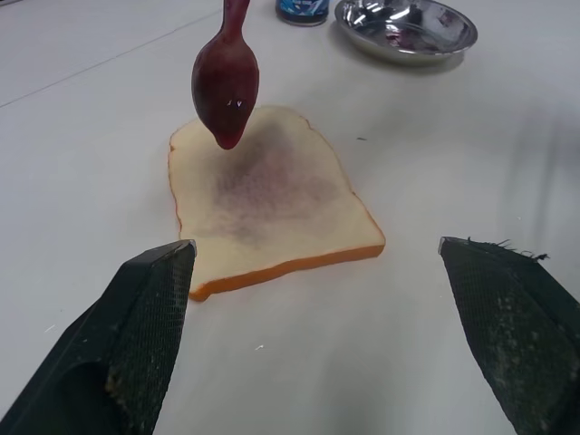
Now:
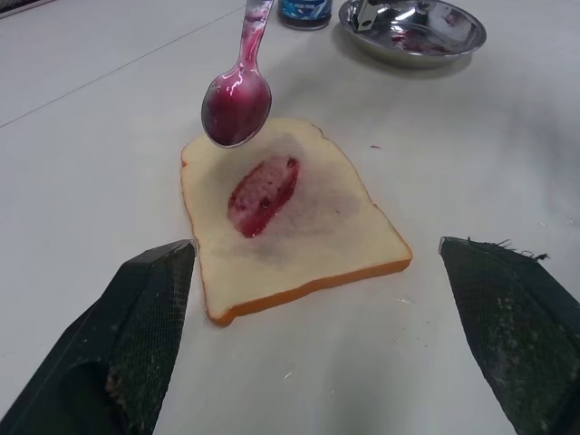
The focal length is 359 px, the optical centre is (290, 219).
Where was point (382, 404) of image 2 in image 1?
[347, 379]
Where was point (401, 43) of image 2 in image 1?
[396, 42]
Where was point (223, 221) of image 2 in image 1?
[206, 203]
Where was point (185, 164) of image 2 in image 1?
[173, 149]
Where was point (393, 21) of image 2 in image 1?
[388, 20]
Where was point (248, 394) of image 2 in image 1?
[219, 365]
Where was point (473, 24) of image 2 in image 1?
[466, 25]
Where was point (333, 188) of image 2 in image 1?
[314, 175]
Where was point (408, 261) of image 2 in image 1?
[381, 246]
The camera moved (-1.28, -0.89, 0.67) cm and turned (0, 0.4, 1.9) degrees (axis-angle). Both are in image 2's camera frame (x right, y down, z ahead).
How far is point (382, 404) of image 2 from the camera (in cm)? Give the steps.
In image 1: (347, 379)
Lens distortion: small
With the camera's turn undone = (347, 379) rotated by (0, -0.4, -1.9) degrees = (350, 377)
Shift in x = 350 − 382 = -32 px
Pixels from centre = 350 − 290 = 60 px
Depth = (focal length × move right − pixels from centre × move ahead) ÷ shift = (359 × (-1.28) − 60 × 0.67) ÷ (-32) = (-459.52 − 40.2) ÷ (-32) = -499.72 ÷ (-32) = 15.6 cm
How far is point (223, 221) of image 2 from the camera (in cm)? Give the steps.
In image 1: (206, 203)
Lens distortion: small
With the camera's turn undone = (206, 203) rotated by (0, -0.4, -1.9) degrees = (203, 206)
Shift in x = 203 − 223 = -20 px
Pixels from centre = 203 − 290 = -87 px
Depth = (focal length × move right − pixels from centre × move ahead) ÷ shift = (359 × (-1.28) − (-87) × 0.67) ÷ (-20) = (-459.52 − (-58.29)) ÷ (-20) = -401.23 ÷ (-20) = 20.1 cm
